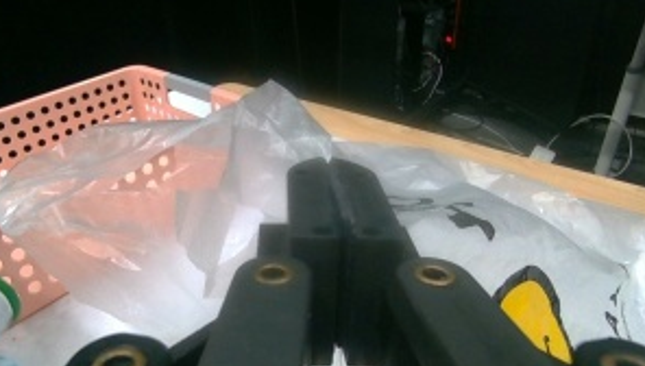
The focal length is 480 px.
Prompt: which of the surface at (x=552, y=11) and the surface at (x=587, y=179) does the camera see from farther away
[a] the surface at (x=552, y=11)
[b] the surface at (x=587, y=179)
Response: [a] the surface at (x=552, y=11)

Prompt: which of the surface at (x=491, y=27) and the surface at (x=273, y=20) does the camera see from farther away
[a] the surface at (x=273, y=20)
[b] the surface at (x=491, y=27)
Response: [b] the surface at (x=491, y=27)

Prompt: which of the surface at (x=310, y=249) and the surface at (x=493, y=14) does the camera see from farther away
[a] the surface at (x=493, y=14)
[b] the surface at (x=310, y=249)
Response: [a] the surface at (x=493, y=14)

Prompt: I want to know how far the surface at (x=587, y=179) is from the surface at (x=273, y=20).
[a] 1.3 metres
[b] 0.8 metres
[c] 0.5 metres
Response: [a] 1.3 metres

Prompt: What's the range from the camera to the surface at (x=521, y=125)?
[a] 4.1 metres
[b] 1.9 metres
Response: [b] 1.9 metres

